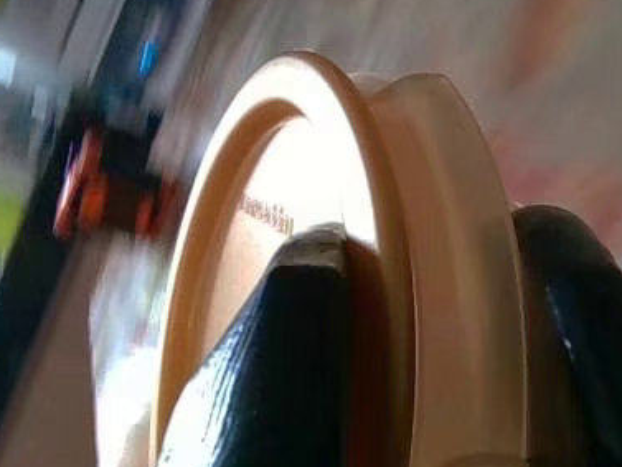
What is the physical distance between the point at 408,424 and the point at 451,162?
0.118 feet

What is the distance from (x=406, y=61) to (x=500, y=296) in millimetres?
237

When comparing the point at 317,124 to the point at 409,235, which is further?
the point at 317,124

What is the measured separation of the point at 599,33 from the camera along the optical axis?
19.4 centimetres

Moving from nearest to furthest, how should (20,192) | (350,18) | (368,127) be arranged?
(368,127) → (350,18) → (20,192)

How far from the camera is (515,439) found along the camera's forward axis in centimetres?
8.0

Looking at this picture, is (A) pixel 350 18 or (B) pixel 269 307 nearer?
(B) pixel 269 307

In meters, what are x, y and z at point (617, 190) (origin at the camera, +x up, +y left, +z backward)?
(0.011, -0.081, -0.170)

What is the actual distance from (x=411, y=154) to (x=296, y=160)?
0.205 ft

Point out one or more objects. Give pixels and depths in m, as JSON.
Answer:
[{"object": "tan bowl", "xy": [452, 269], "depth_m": 0.080}]

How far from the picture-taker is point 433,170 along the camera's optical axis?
0.090 m

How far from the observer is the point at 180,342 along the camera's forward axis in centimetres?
20.1

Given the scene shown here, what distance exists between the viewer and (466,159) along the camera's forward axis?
3.63 inches

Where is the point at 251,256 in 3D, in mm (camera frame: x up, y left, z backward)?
(-6, 15, -172)

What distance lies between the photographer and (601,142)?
0.592ft

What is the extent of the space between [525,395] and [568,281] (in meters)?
0.016

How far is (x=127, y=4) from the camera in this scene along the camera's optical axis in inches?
26.80

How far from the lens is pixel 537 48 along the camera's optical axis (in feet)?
0.718
